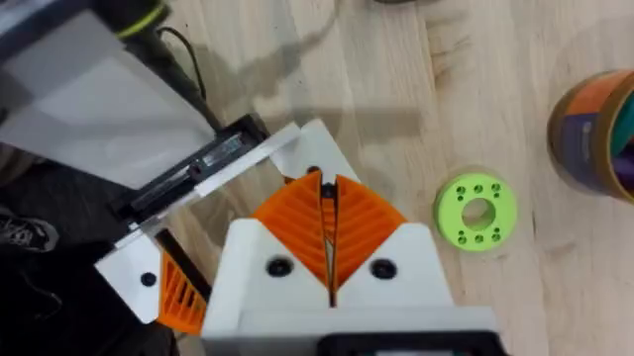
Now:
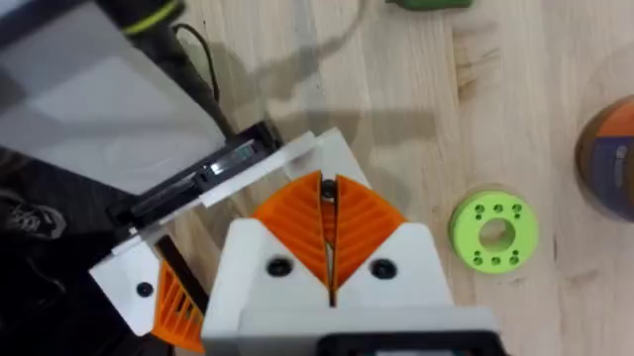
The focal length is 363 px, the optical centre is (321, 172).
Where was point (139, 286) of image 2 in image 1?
[142, 276]
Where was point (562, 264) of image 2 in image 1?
[542, 238]
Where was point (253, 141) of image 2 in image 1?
[240, 134]
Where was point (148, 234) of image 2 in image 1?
[148, 228]
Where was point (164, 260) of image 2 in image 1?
[165, 251]
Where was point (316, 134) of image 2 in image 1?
[300, 126]
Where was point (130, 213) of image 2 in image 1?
[130, 206]
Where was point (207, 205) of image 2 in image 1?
[202, 196]
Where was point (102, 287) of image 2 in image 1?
[107, 279]
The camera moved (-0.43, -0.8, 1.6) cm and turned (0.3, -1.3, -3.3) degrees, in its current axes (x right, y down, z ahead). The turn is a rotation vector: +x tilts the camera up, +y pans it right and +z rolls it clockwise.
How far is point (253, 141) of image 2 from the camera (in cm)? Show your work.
Same point in image 1: (240, 134)
Lens distortion: small
With the camera's turn undone = (240, 134) rotated by (-0.3, 1.3, 3.3) degrees = (251, 132)
Shift in y = 132 - 141 = -9 px, too small to triangulate
Depth ≈ 19.6 cm
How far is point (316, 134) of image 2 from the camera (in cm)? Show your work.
Same point in image 1: (300, 126)
Lens distortion: small
With the camera's turn undone = (300, 126) rotated by (-0.3, 1.3, 3.3) degrees = (311, 127)
Shift in y = 127 - 134 = -7 px, too small to triangulate
Depth ≈ 39.2 cm
